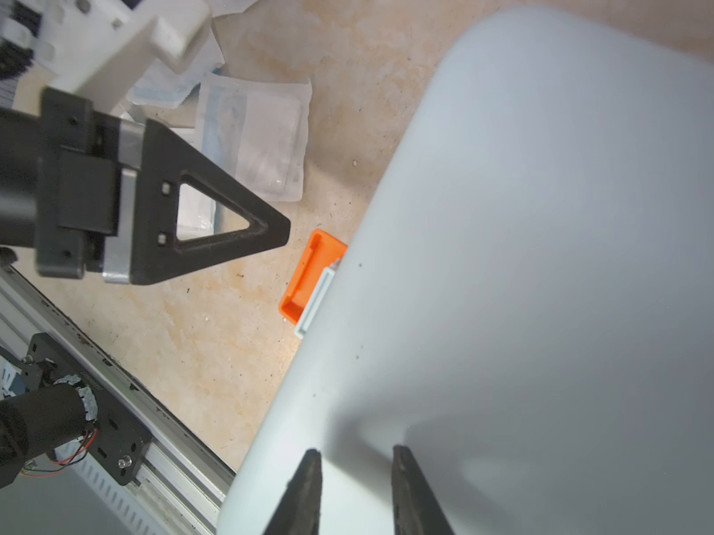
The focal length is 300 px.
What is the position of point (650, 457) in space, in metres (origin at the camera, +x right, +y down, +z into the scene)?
(0.074, 0.045, 0.073)

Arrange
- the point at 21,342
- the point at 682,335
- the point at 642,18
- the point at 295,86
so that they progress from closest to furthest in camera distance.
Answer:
1. the point at 682,335
2. the point at 642,18
3. the point at 295,86
4. the point at 21,342

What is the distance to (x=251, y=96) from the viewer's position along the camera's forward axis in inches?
11.07

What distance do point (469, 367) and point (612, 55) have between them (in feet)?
0.282

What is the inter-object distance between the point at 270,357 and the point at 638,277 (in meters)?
0.271

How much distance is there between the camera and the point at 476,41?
0.299ft

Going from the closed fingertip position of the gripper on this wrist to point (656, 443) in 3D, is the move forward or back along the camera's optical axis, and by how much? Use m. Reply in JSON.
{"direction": "back", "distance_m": 0.020}

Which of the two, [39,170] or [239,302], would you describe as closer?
[39,170]

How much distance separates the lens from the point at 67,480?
1.220ft

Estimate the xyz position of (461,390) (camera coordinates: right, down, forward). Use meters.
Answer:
(0.030, 0.033, 0.085)

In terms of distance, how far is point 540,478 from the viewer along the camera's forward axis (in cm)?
7.9

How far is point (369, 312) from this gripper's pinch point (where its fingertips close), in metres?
0.042

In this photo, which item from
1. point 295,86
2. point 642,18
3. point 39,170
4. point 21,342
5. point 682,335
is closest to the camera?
point 682,335

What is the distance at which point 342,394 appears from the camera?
9.5cm

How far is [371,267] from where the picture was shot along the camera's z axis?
0.094 m

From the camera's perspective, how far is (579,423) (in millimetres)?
77

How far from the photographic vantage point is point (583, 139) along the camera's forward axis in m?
0.081

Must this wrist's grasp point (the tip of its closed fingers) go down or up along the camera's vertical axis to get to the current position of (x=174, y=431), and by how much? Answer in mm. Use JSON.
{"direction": "down", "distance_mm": 112}

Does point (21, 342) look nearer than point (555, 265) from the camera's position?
No

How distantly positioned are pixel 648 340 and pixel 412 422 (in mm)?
64

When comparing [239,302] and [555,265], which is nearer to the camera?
[555,265]

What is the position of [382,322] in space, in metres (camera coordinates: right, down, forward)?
(0.008, 0.016, 0.092)

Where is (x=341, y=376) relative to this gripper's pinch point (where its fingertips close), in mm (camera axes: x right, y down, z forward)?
(-6, -22, 2)

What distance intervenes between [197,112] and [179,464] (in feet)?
1.120

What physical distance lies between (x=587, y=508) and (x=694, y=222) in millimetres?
73

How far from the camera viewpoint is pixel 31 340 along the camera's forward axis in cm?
36.1

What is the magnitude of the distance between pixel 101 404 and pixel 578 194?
455 mm
